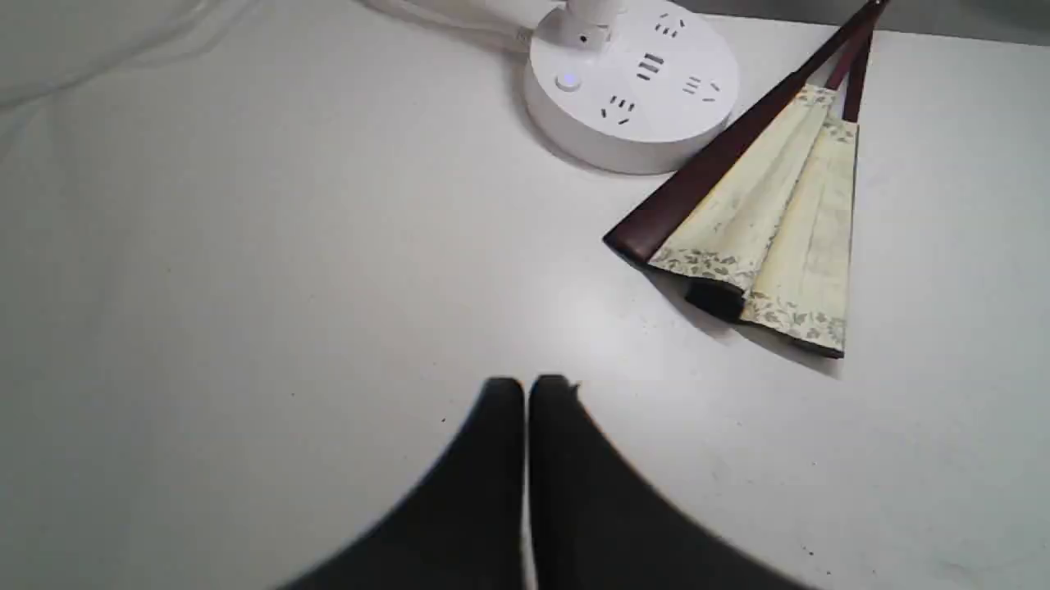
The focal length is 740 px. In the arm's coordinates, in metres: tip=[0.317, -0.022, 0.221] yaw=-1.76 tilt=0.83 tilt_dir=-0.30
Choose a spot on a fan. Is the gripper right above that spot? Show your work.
Fan: pixel (771, 222)
Spot straight below the gripper: (452, 561)
Error right in the image: about 0.185 m
Error up in the image: about 0.188 m
Image right, in the arm's axes = (cos(yaw), sin(yaw)) = (cos(-1.76), sin(-1.76)) = (-0.188, -0.982)
Image up, in the arm's axes = (-sin(yaw), cos(yaw)) = (0.982, -0.188)
Move = error right * image right + error up * image up = 0.185 * (-0.188, -0.982) + 0.188 * (0.982, -0.188) = (0.150, -0.217) m
New position = tip + move = (0.317, -0.022) + (0.150, -0.217) = (0.467, -0.239) m
Distance to move = sqrt(0.150^2 + (-0.217)^2) = 0.264 m
Lined up (within 0.02 m)? 0.264 >= 0.02, so no
